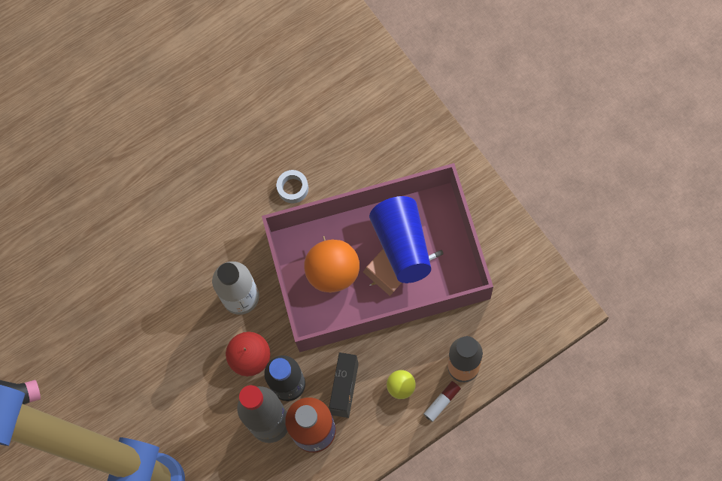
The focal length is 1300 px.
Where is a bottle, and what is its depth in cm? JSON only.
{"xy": [465, 359], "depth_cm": 181.8}
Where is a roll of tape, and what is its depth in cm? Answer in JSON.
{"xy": [288, 176], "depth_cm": 202.6}
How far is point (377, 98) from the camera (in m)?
2.07
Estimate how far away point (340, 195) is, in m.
1.95
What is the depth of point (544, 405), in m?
2.86
